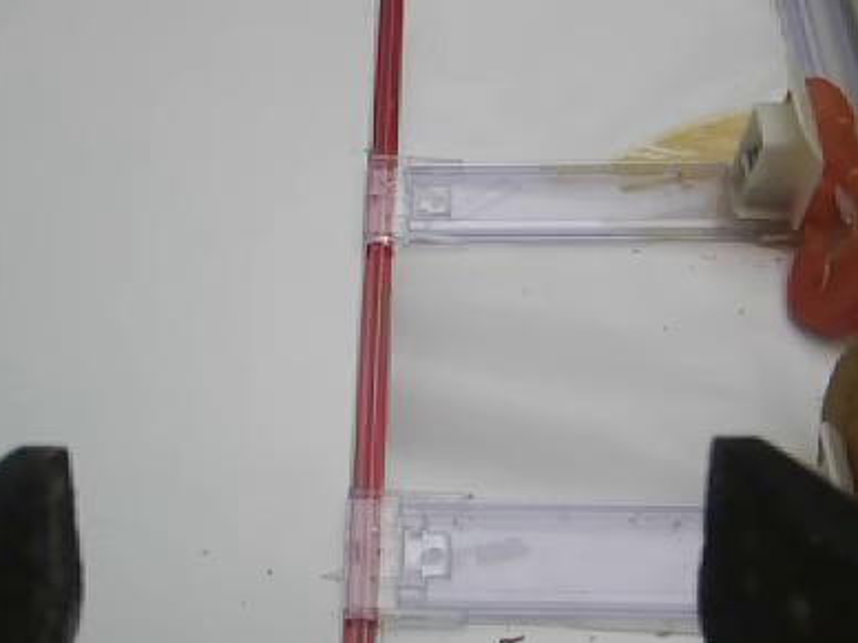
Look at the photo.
Q1. Could you estimate how far the tomato slices is from the fingertips of the gripper? Tell me briefly.
A1. Approximately 0.296 m.

